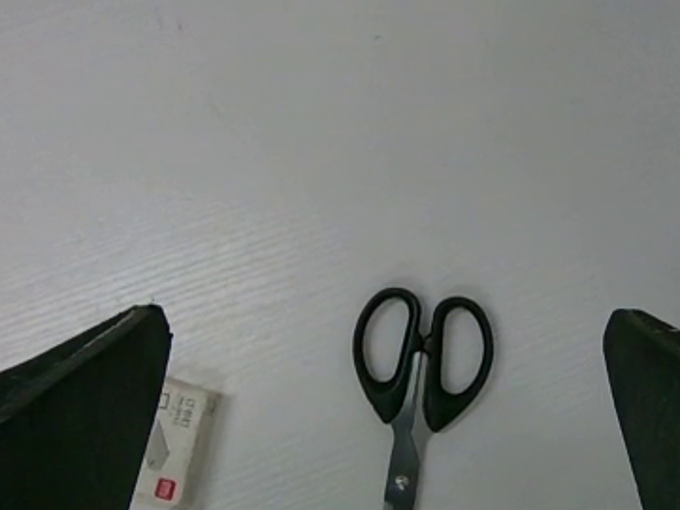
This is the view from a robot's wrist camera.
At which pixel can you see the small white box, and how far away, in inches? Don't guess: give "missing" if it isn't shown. (179, 441), 13.6in
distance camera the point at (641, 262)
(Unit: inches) 13.3
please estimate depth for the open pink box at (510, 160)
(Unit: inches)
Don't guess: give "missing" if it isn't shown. missing
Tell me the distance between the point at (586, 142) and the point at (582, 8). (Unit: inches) 2.8
